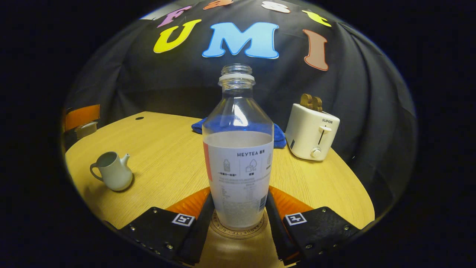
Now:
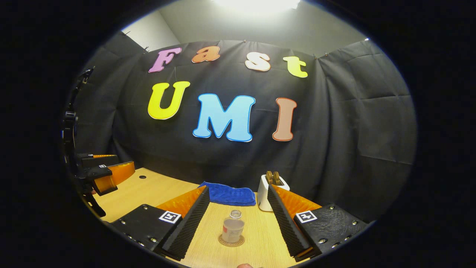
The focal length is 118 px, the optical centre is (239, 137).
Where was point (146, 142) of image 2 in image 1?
[148, 81]
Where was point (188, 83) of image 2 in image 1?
[199, 20]
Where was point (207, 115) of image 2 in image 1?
[220, 37]
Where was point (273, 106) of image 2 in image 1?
[300, 34]
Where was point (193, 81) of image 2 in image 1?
[204, 18]
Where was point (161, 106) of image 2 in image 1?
[168, 41]
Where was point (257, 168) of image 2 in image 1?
[286, 96]
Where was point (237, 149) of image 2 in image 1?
[259, 68]
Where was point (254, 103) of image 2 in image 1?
[277, 28]
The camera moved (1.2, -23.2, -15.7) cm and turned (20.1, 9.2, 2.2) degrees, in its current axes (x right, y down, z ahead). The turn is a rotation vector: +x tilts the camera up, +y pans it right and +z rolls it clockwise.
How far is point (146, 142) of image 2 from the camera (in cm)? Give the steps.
Same point in image 1: (148, 81)
Lens distortion: too large to triangulate
Depth by eye ~ 64.8 cm
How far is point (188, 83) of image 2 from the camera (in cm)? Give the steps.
Same point in image 1: (199, 20)
Lens distortion: too large to triangulate
Depth by eye ~ 65.5 cm
